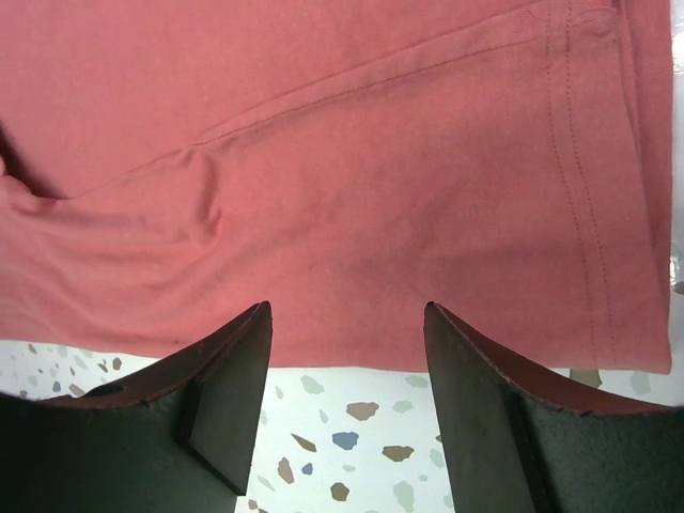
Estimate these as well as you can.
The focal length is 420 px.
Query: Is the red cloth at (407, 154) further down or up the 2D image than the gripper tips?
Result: up
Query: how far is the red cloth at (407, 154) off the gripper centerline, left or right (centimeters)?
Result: right: 2.6
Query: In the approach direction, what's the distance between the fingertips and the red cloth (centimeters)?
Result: 7.3
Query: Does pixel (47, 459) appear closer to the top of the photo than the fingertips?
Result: no
